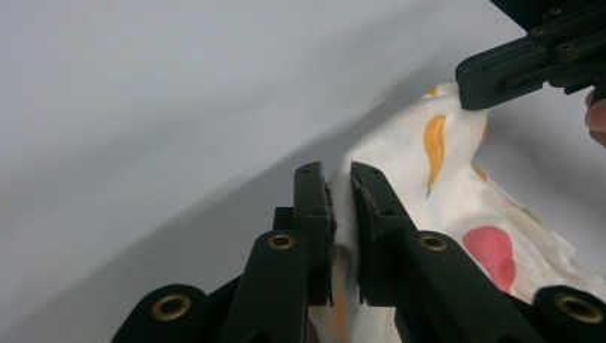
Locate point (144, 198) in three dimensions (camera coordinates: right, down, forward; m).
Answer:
(-0.062, 0.011, 0.128)

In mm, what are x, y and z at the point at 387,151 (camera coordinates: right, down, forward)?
(33, -8, 128)

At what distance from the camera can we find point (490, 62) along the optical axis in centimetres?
16.8

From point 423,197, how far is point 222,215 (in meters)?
0.092

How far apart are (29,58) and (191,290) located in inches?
5.79

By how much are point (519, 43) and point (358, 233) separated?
0.156 m

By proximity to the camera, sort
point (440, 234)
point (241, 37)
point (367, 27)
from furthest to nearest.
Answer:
point (367, 27) > point (241, 37) > point (440, 234)

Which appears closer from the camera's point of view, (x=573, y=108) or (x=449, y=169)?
(x=449, y=169)

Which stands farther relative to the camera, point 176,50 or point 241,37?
point 241,37

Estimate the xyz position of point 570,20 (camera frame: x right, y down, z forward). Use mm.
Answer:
(141, -80, 169)

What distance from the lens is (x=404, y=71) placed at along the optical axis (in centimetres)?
24.6

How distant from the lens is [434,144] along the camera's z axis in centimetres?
16.0

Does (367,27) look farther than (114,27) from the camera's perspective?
Yes

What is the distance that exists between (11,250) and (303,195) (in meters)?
0.096

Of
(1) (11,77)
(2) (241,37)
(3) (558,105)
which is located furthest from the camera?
(3) (558,105)

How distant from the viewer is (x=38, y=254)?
107 millimetres

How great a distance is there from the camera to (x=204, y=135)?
0.507ft

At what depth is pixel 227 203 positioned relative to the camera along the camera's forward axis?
0.460 feet

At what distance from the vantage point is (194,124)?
156 mm

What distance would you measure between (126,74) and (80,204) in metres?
0.069

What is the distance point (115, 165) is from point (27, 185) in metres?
0.028

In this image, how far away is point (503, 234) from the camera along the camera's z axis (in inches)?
7.03

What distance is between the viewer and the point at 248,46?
7.80 inches
